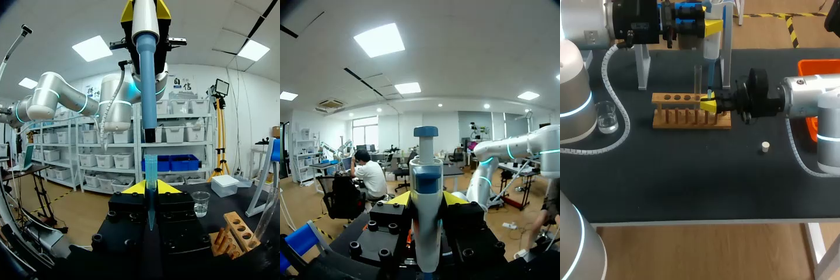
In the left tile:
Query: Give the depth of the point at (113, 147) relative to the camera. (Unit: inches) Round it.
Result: ~96in
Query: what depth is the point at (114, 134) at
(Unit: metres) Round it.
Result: ~1.99m
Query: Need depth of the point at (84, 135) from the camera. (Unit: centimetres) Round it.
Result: ~213cm
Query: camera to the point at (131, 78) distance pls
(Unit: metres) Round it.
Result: ~2.43m
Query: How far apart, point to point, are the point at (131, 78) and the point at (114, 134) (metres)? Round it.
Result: ~1.33m
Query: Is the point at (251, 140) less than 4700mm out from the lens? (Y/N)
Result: Y
